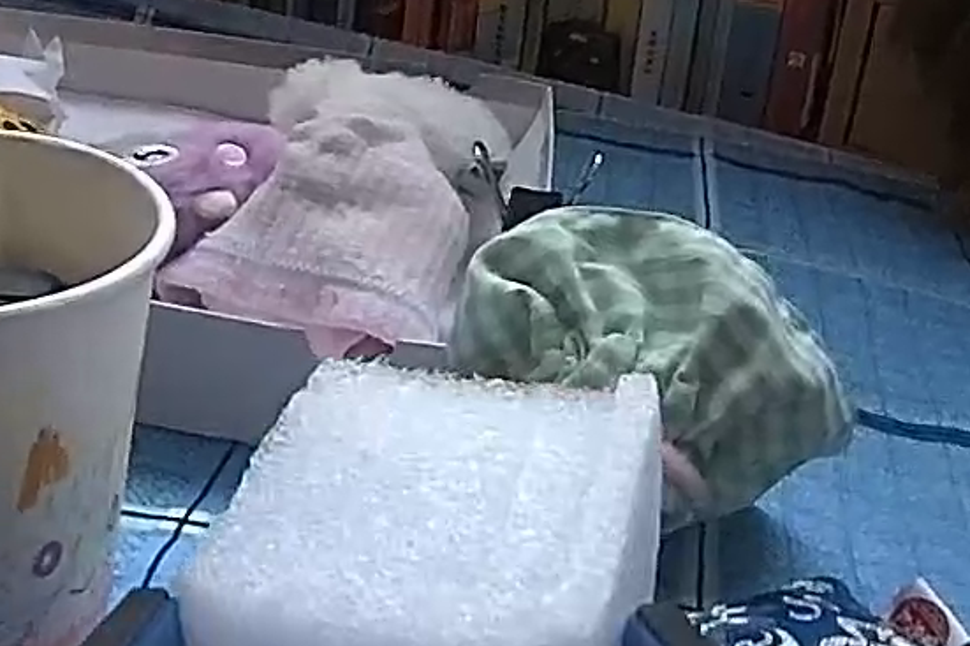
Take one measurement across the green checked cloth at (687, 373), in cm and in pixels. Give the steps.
Physical span ~ 8.3 cm
Edge pixels: (491, 239), (814, 460)
Span in the image = sqrt((814 - 491)**2 + (460 - 239)**2) = 391 px
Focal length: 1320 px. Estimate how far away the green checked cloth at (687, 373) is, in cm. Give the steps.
Distance from the camera = focal length * physical span / span in the image = 1320 * 8.3 / 391 = 28.0 cm
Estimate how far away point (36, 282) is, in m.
0.228
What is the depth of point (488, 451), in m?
0.164
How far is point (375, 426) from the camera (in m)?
0.171
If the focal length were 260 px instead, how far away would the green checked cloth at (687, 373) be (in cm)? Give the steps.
Distance from the camera = focal length * physical span / span in the image = 260 * 8.3 / 391 = 5.5 cm
